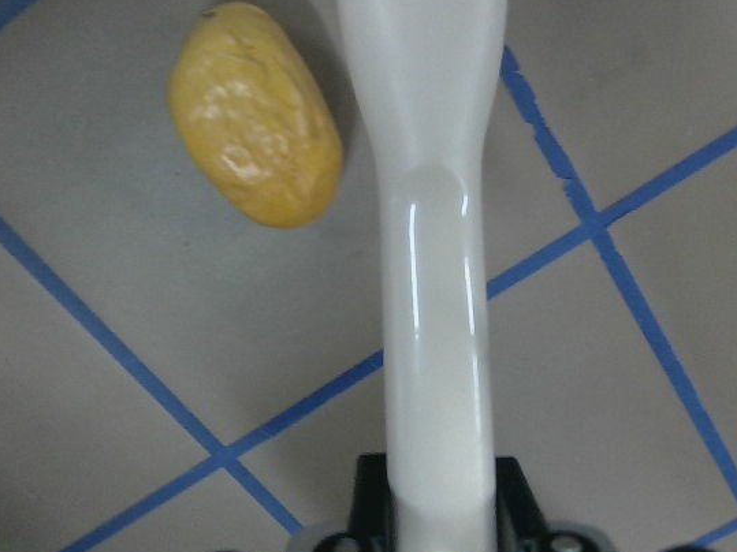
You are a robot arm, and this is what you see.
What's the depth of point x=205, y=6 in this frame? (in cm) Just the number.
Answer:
27.2
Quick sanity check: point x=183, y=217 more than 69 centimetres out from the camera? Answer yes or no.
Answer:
No
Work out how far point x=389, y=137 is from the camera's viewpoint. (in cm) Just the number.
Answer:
13.4
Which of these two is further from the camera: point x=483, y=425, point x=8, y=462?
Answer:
point x=8, y=462
